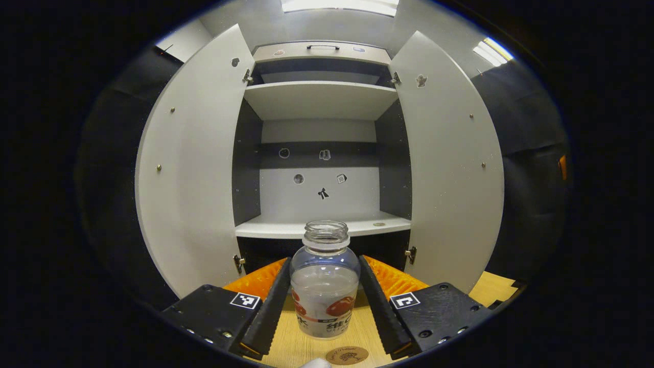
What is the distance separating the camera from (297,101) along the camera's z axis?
45.4 centimetres

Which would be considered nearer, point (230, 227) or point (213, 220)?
point (213, 220)

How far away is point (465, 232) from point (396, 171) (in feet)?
1.042

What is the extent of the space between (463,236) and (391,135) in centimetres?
41.5

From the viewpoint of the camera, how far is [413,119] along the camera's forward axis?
1.149 ft

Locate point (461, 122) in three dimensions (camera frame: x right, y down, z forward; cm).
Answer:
(23.2, -13.0, 19.8)

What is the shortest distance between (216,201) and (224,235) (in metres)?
0.084

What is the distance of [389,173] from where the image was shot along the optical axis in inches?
21.23

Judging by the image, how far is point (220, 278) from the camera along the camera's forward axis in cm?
21.8

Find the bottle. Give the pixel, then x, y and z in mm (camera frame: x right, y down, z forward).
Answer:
[325, 285], at (-3, 76, 93)

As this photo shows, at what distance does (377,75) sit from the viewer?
461mm

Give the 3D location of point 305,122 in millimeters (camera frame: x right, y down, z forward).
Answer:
(-97, -287, 602)

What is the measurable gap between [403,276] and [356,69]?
2.098 ft

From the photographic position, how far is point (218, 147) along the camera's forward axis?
26.8 cm

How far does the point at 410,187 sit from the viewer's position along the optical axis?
1.345 feet

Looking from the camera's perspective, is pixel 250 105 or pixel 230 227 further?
pixel 250 105

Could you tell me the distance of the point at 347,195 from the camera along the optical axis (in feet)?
2.053

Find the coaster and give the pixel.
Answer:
[348,354]
